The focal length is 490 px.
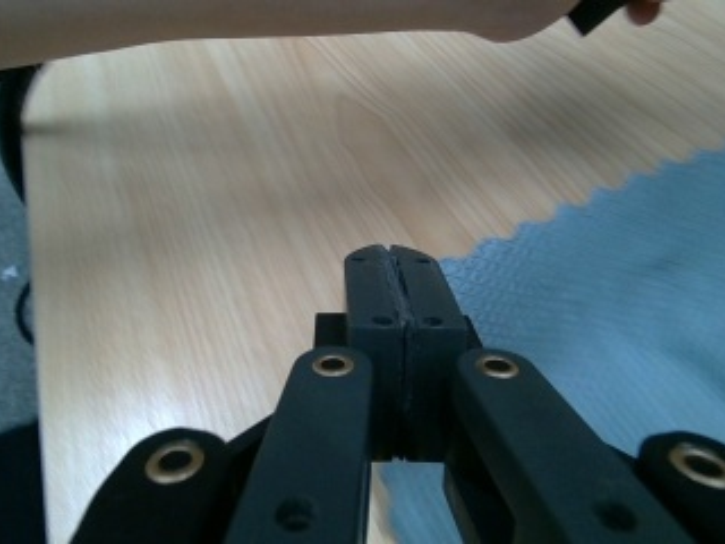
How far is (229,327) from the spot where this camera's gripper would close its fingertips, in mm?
68

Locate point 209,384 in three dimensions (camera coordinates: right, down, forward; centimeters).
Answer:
(-4.7, 3.4, 14.8)

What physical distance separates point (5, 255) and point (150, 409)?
1.07 metres

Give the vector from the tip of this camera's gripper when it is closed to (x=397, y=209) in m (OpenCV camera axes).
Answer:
(0.009, -0.033, 0.078)

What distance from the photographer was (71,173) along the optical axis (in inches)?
7.82

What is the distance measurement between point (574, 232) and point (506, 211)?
26mm

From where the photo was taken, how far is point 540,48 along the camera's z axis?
25.7 centimetres

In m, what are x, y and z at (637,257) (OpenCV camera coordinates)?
(0.099, -0.005, 0.179)

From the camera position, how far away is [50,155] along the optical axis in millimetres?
204

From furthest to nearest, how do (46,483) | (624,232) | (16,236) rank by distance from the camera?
1. (16,236)
2. (624,232)
3. (46,483)

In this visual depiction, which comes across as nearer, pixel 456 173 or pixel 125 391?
pixel 125 391

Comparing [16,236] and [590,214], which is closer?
[590,214]

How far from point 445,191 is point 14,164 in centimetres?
18.3

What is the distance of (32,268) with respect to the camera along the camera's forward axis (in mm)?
172

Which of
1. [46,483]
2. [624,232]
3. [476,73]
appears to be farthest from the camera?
[476,73]

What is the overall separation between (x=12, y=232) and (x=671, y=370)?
1197mm

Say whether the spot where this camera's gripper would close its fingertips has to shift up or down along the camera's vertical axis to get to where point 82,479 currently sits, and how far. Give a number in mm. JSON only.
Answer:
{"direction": "down", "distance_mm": 48}

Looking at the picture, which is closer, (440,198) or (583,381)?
(583,381)

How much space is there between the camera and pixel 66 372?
0.488 ft

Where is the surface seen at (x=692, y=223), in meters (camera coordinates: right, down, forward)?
(0.124, -0.018, 0.189)

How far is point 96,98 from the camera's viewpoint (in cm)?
22.7

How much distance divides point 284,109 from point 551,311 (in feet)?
0.48

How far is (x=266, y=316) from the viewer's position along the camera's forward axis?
16.2 centimetres

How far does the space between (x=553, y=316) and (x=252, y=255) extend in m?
0.10

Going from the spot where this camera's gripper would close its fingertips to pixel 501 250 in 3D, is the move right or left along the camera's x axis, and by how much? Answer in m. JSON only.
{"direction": "right", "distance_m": 0.045}

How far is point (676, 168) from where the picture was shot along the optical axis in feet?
0.67

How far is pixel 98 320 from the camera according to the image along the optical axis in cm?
15.9
